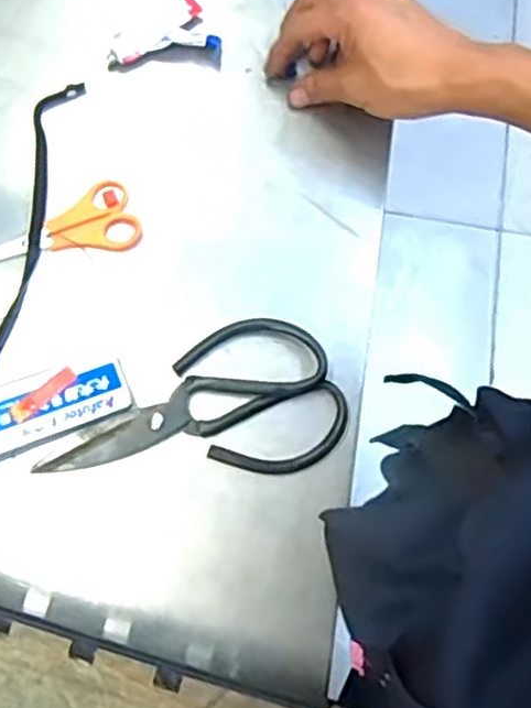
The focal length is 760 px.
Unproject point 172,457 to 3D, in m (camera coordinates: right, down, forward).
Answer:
(-0.061, 0.066, 0.496)

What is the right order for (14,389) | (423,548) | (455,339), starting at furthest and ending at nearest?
(455,339) → (14,389) → (423,548)

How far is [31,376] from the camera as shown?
477 millimetres

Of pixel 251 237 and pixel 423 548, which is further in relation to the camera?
pixel 251 237

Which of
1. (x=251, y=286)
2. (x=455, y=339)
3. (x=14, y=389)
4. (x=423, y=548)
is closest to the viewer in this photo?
(x=423, y=548)

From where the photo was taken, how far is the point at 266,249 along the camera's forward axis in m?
0.530

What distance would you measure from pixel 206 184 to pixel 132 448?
0.189 meters

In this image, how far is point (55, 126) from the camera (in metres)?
0.525

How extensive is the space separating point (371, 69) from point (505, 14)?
54.45 inches

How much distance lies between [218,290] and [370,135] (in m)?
0.160

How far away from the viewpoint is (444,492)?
1.355 ft

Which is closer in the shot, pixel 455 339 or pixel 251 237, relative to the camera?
pixel 251 237

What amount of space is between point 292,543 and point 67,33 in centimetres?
39.4

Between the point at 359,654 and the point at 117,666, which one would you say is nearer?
the point at 117,666

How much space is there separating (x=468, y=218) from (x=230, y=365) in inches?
42.89

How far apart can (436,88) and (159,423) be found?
274mm

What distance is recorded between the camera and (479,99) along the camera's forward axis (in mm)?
467

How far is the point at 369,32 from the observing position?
18.58 inches

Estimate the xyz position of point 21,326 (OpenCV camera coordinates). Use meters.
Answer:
(-0.163, -0.018, 0.495)

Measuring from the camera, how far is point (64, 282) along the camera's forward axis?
1.662 ft

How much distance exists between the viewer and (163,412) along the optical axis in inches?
19.39

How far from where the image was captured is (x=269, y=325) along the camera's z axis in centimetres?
50.7

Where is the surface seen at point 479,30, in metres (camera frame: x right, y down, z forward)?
(0.475, -0.723, 1.686)
